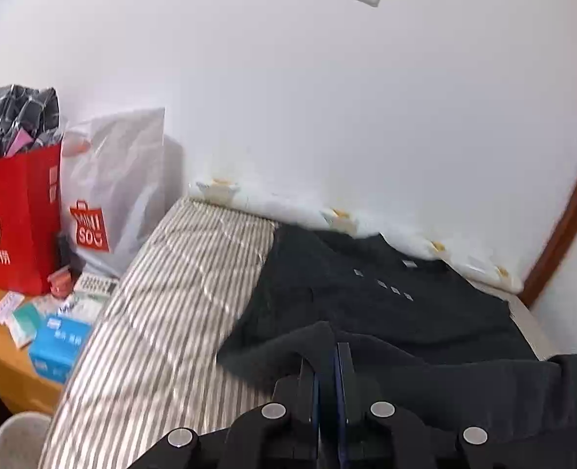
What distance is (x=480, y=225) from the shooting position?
636 millimetres

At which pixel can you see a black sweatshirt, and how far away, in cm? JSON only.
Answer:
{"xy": [378, 307], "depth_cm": 39.2}

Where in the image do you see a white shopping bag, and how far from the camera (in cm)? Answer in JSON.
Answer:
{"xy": [119, 189], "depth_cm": 46.2}

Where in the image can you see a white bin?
(19, 443)

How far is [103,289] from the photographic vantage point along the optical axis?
0.483 metres

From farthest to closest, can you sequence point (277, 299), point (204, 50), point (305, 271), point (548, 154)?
1. point (548, 154)
2. point (204, 50)
3. point (305, 271)
4. point (277, 299)

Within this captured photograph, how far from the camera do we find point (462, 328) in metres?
0.403

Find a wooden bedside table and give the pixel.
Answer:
(2, 355)

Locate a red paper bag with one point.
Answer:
[11,219]

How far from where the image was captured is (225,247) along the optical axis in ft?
1.481

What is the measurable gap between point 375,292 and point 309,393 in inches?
14.23

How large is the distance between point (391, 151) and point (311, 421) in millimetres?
583

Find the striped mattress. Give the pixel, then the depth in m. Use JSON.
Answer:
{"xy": [168, 307], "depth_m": 0.312}

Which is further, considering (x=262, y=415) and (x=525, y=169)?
(x=525, y=169)

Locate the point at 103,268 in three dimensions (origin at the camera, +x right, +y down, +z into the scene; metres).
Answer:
(-0.360, 0.054, 0.503)

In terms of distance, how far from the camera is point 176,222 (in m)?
0.471

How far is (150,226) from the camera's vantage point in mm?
528

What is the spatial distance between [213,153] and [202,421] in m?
0.481

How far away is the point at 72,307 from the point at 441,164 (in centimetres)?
78.0

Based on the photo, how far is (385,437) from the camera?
6.1cm

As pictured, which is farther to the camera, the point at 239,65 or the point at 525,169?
the point at 525,169

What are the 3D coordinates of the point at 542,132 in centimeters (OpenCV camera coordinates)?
(61.6, -28.7, 52.3)

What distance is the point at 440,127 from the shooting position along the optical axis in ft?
1.783
